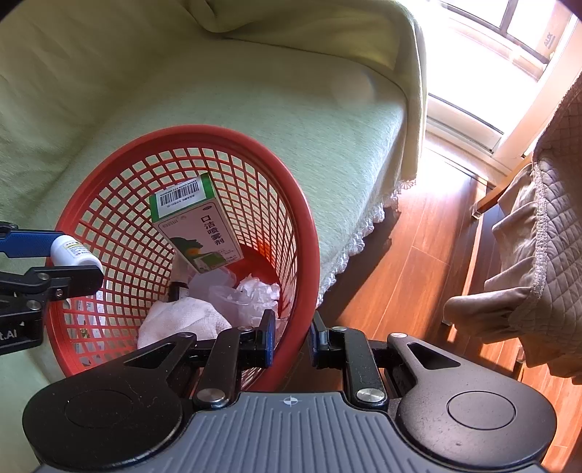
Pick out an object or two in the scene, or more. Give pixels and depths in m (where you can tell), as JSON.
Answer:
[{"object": "wooden floor", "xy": [418, 262], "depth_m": 0.804}, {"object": "green-and-white carton", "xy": [195, 224]}, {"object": "white cloth", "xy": [182, 318]}]

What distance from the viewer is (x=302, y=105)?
39.8 cm

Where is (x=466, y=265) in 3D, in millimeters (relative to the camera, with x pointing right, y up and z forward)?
(568, -45, 798)

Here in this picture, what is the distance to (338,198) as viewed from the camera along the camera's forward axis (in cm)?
37.6

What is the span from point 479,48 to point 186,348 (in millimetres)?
1081

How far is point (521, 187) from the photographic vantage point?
47.5 centimetres

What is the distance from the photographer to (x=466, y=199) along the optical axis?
2.847 ft

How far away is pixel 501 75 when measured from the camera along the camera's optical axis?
61.7 centimetres

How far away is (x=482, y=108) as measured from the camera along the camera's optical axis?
801 millimetres

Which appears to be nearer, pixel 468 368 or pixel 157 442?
pixel 157 442

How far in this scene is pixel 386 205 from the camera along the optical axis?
652mm

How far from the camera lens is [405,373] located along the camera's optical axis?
0.071 m

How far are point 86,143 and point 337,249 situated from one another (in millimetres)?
461

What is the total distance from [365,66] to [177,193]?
1.508 ft

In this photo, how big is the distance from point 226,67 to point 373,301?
2.259 feet

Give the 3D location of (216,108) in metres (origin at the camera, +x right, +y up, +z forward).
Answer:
(-0.123, 0.228, 0.395)

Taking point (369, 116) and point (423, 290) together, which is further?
point (423, 290)
